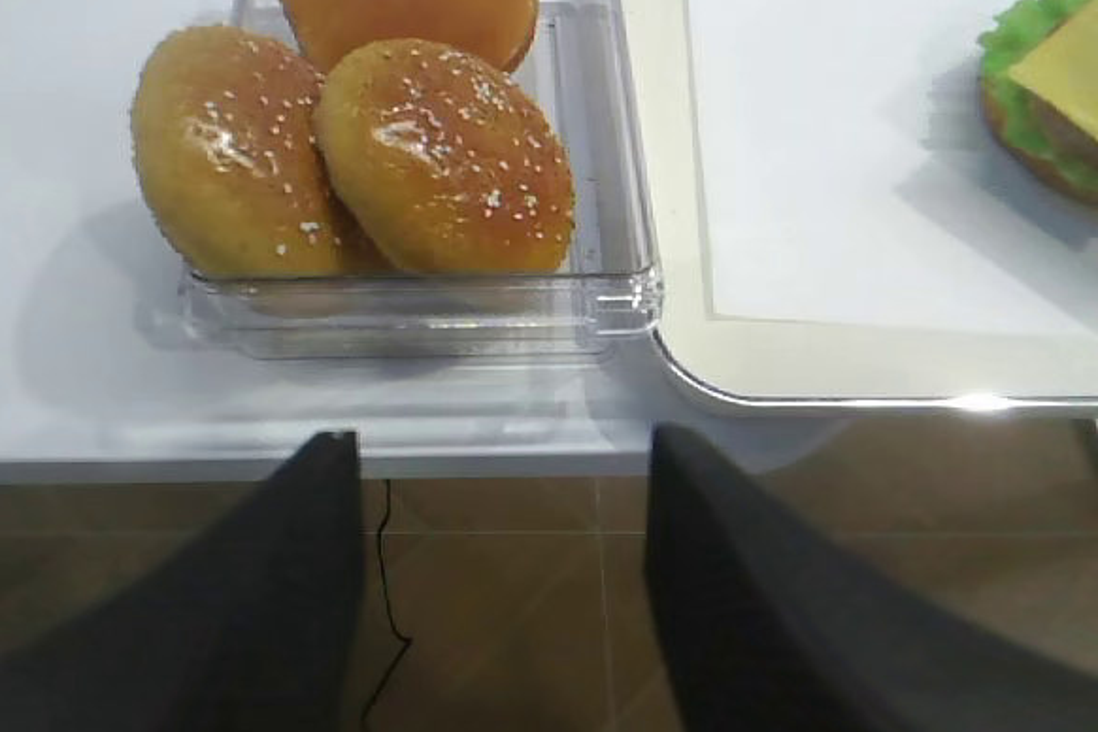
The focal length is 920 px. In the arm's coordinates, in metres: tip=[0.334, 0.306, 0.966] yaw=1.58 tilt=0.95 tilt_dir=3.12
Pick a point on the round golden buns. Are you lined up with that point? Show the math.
Round golden buns: pixel (444, 153)
Where the gripper would land if lowered straight down: (473, 722)
Offset right in the image: about -0.011 m
Offset up in the image: about 0.140 m
Image right, in the arm's axes = (cos(yaw), sin(yaw)) = (cos(1.58), sin(1.58)) = (-0.009, 1.000)
Image up, in the arm's axes = (-sin(yaw), cos(yaw)) = (-1.000, -0.009)
Move = offset right * image right + offset up * image up = -0.011 * (-0.009, 1.000) + 0.140 * (-1.000, -0.009) = (-0.140, -0.012) m
New position = tip + move = (0.334, 0.306) + (-0.140, -0.012) = (0.194, 0.294) m
Length of the move = sqrt((-0.140)^2 + (-0.012)^2) = 0.141 m
Lined up (within 0.02 m)? 0.141 >= 0.02, so no
